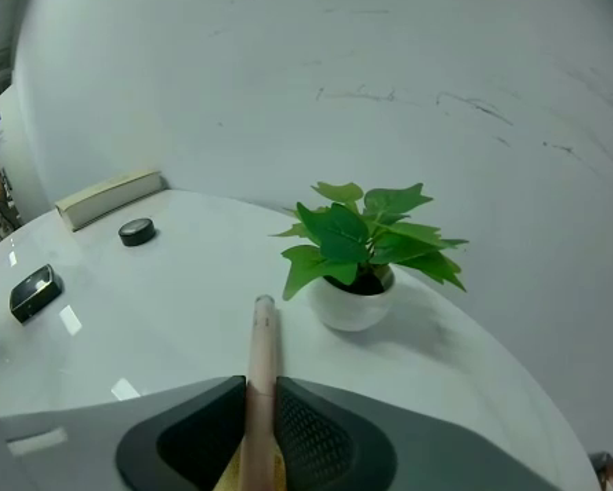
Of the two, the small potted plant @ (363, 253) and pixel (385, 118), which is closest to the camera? small potted plant @ (363, 253)
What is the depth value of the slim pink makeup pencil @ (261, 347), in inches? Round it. 5
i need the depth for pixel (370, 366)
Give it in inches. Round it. 5
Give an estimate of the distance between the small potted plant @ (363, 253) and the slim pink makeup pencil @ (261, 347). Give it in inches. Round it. 3
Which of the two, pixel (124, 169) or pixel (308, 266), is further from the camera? pixel (124, 169)
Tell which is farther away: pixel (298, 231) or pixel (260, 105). pixel (260, 105)
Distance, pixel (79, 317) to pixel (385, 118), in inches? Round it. 15
